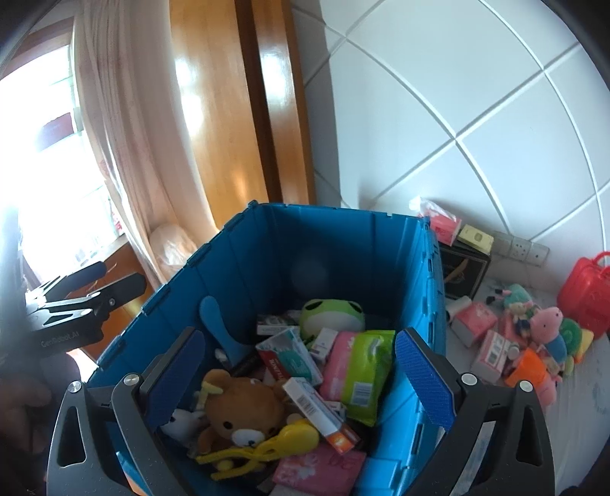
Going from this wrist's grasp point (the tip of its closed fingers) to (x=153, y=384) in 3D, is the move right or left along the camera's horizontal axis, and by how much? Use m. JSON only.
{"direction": "left", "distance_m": 0.055}

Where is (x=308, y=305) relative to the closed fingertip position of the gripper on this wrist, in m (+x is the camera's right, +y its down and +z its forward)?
(0.016, 0.057, 0.362)

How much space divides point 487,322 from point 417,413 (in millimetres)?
497

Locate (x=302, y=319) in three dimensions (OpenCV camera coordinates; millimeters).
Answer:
(5, 118, 469)

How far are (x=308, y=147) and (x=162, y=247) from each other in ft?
3.008

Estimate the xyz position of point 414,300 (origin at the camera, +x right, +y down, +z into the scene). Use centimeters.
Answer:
(18.3, 6.3, 34.2)

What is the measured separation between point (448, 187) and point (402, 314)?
1.441ft

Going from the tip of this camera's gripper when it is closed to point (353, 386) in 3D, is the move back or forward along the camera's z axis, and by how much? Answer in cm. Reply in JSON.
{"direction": "forward", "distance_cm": 19.1}

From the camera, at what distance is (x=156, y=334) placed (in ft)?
1.036

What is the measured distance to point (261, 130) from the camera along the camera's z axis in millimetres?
610

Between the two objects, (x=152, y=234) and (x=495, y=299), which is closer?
(x=495, y=299)

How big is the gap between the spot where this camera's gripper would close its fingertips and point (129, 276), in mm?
136

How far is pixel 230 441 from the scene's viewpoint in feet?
0.895

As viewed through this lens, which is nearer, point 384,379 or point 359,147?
point 384,379

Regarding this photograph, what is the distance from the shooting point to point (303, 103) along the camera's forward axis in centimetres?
56.7

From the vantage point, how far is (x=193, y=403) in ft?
1.142

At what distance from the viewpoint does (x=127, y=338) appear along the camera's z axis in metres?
0.268

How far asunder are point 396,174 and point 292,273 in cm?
43.4

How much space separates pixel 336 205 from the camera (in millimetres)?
814

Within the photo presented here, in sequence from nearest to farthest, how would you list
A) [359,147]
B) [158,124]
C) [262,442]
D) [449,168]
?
1. [262,442]
2. [449,168]
3. [359,147]
4. [158,124]

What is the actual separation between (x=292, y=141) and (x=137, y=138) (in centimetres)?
99.2

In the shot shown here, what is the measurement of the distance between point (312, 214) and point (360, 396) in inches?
15.07

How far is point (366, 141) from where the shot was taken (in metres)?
0.623

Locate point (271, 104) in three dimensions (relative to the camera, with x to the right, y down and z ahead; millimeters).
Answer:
(-83, -449, 563)

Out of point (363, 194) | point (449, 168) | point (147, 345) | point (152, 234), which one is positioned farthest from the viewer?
point (152, 234)

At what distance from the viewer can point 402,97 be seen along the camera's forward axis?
488mm

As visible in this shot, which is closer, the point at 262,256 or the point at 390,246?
the point at 390,246
